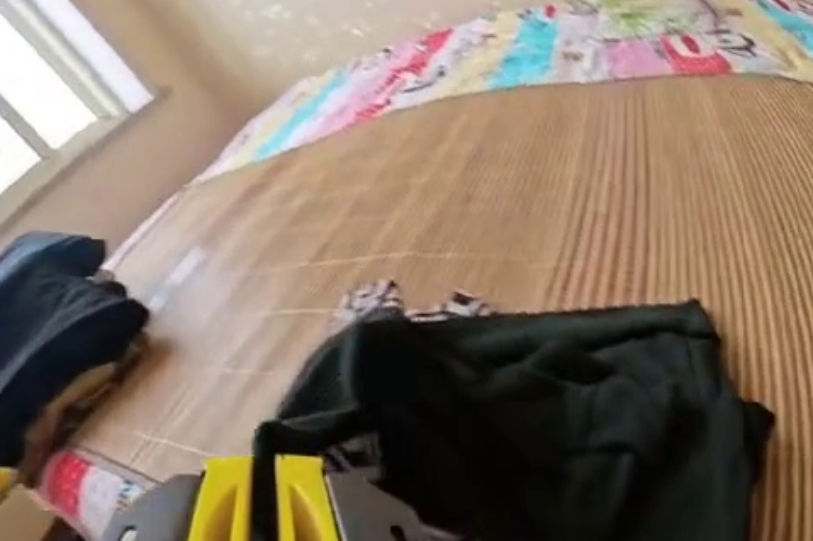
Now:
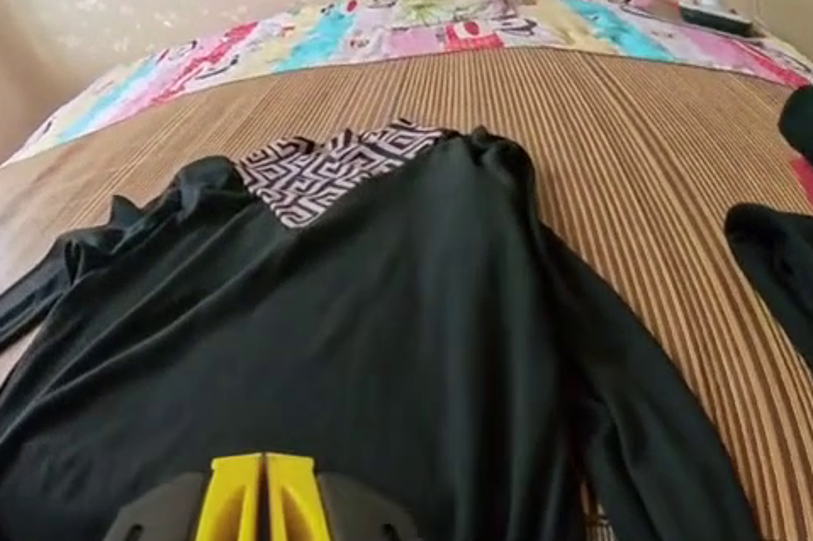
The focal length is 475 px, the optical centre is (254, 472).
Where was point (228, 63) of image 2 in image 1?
[434, 75]
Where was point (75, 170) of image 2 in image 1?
[285, 191]
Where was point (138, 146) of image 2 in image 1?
[354, 169]
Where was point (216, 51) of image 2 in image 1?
[415, 61]
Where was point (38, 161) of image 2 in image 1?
[240, 177]
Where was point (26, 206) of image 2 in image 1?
[235, 227]
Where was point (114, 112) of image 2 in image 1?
[316, 127]
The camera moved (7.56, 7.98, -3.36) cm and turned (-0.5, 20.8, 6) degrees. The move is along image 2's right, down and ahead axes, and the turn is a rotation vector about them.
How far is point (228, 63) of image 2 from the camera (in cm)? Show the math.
Same point in image 1: (434, 75)
Lens distortion: too large to triangulate
Depth ~ 104.1 cm
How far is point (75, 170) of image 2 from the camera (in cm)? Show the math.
Same point in image 1: (285, 191)
Lens distortion: too large to triangulate
Depth ~ 87.5 cm
